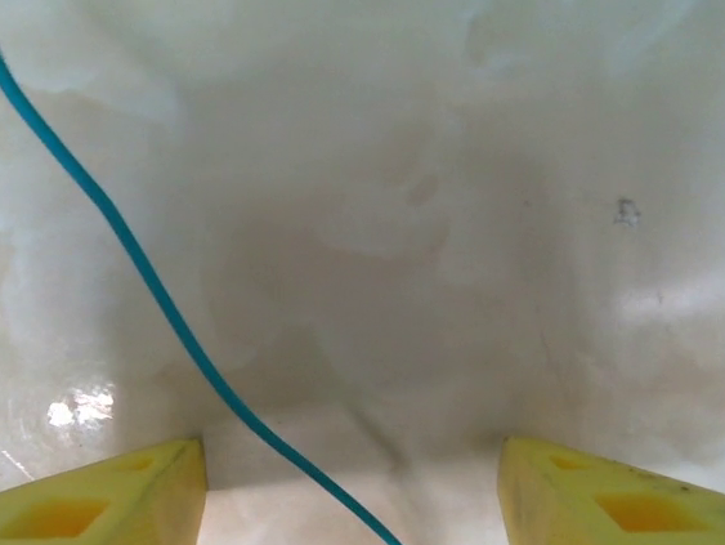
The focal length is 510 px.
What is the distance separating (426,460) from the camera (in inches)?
3.71

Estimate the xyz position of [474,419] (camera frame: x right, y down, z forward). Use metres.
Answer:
(0.020, 0.027, 0.092)

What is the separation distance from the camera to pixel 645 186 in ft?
0.263

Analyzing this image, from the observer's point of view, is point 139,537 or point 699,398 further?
point 699,398

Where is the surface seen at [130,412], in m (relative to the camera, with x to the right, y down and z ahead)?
(-0.041, 0.025, 0.088)

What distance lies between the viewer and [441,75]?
0.073 m

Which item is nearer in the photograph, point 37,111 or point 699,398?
point 37,111

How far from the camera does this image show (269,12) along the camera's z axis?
2.72 inches

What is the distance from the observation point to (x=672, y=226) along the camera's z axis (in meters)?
0.082

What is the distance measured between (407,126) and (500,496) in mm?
69

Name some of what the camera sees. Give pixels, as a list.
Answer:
- cable (138, 258)

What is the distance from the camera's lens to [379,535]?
9.7cm

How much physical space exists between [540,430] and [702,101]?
0.060 meters

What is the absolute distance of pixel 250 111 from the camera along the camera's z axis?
0.073 m

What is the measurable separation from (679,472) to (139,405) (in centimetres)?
10.2

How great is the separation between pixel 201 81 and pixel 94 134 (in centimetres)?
1.8

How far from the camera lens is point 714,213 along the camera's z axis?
0.082 meters
